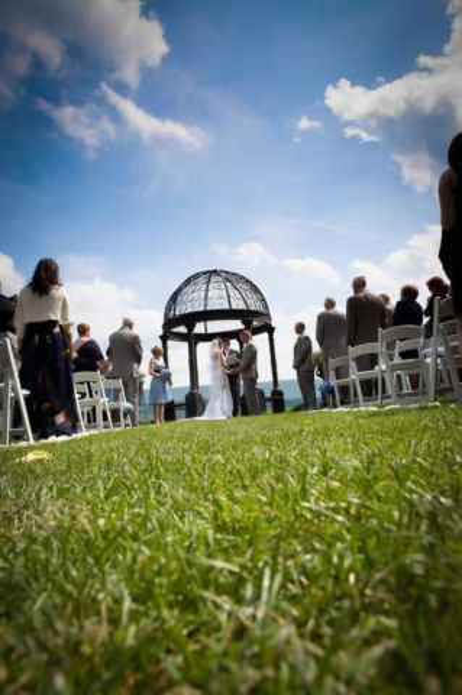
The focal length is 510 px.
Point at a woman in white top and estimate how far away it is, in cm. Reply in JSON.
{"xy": [47, 351], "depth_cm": 466.6}
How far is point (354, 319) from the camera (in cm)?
649.2
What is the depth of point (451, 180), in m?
3.527
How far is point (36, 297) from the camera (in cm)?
458.5
